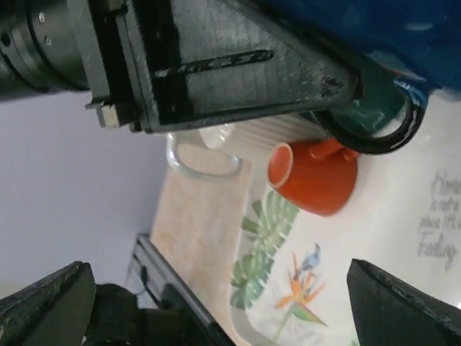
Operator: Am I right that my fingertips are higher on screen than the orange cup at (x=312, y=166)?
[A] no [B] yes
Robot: A
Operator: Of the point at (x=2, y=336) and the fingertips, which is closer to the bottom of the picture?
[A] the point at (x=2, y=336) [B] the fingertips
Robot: A
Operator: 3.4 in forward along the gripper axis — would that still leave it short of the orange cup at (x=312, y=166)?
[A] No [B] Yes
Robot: B
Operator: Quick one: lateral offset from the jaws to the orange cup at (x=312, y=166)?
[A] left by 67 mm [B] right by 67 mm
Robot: B
